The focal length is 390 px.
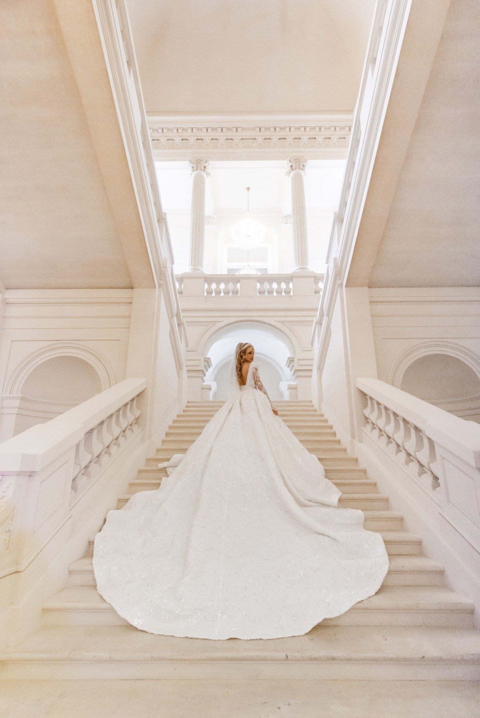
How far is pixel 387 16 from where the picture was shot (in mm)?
3197

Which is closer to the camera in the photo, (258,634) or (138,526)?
(258,634)

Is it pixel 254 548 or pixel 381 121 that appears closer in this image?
pixel 254 548

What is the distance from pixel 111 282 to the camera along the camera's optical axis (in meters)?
4.72

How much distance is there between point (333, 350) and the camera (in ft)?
16.5

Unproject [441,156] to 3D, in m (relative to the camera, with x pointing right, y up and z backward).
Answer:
(1.77, 1.79, -3.46)

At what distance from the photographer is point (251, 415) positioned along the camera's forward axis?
347cm

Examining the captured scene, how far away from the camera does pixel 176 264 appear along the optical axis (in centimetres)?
1373

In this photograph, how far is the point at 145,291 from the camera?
462 centimetres

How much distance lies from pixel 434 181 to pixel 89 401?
12.0 feet

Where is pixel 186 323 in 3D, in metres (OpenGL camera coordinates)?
(-1.23, 0.81, -8.95)

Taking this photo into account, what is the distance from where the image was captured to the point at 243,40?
33.6 ft

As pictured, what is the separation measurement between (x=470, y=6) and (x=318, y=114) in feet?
30.2

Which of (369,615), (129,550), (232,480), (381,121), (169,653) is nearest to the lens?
(169,653)

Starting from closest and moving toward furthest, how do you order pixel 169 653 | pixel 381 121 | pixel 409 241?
pixel 169 653, pixel 381 121, pixel 409 241

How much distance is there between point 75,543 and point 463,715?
81.9 inches

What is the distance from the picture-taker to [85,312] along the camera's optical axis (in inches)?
189

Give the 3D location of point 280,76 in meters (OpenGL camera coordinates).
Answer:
(1.10, 7.71, -10.67)

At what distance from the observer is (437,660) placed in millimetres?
1624

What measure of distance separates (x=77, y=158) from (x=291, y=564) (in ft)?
12.5

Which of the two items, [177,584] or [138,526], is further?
[138,526]

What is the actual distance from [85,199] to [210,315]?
5229 millimetres

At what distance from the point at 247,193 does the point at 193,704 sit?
13.8m
